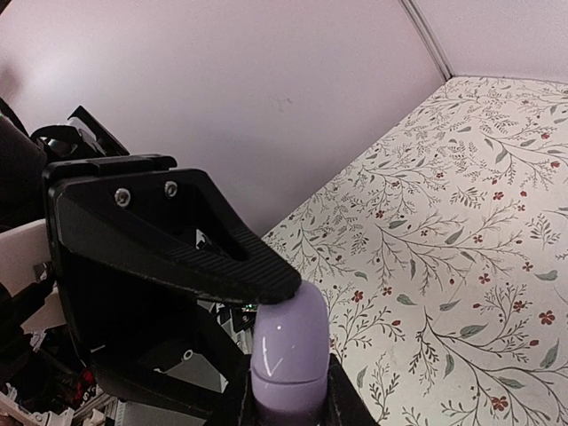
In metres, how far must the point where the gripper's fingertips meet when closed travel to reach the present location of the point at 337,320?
0.329

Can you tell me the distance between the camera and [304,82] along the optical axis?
0.680 metres

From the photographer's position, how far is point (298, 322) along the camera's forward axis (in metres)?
0.068

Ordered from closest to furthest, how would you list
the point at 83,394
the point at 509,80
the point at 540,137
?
the point at 540,137, the point at 509,80, the point at 83,394

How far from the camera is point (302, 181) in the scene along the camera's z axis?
0.769 meters

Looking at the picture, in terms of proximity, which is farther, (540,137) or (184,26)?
(184,26)

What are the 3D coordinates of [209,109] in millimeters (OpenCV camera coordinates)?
(-173, -235, 657)

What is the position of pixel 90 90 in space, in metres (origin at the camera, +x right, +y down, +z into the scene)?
(-0.453, -0.283, 0.568)

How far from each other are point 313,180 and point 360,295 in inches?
16.53

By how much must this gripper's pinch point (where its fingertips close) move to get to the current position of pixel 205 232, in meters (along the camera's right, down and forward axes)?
(-0.032, -0.044, 0.020)

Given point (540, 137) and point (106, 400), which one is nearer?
point (540, 137)

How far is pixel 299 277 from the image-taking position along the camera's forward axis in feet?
0.284

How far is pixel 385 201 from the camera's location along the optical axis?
519 millimetres

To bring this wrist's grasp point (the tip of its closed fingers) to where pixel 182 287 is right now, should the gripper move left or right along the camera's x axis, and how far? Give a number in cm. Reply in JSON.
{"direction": "left", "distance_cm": 2.9}

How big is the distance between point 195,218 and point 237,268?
46 mm

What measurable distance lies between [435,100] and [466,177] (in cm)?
34.0

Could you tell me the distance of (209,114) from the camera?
2.162ft

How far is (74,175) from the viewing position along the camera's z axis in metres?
0.099

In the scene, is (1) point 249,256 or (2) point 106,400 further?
(2) point 106,400

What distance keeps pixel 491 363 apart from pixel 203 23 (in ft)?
2.549

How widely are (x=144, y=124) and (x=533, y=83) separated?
862mm

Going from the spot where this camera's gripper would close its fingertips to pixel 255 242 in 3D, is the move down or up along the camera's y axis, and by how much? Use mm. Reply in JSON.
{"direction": "up", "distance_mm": 42}

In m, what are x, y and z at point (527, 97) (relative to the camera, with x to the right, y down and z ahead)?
(0.472, -0.223, 0.428)

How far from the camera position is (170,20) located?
0.558m

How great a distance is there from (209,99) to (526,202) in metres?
0.644

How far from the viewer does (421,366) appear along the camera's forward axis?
272 millimetres

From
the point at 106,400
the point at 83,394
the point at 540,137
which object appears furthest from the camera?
the point at 83,394
